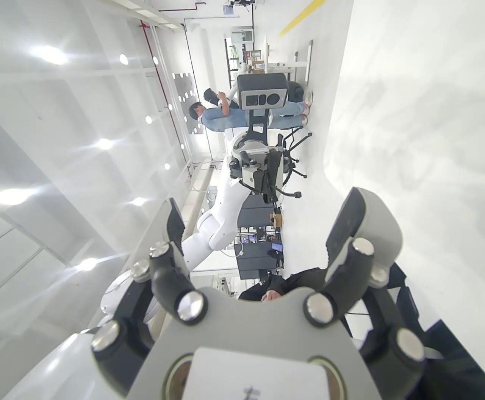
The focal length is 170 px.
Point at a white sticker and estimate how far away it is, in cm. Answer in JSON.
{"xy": [219, 374], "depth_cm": 4.4}
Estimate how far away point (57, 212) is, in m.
3.014
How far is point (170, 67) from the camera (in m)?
5.920
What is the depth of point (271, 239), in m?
5.159
